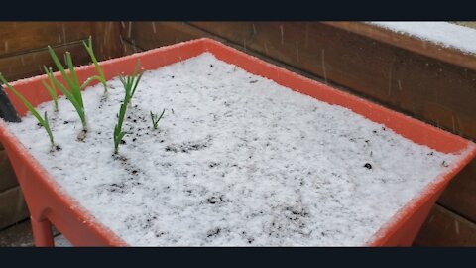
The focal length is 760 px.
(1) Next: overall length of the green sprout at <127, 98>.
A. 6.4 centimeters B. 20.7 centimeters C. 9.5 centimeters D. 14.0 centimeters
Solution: D.
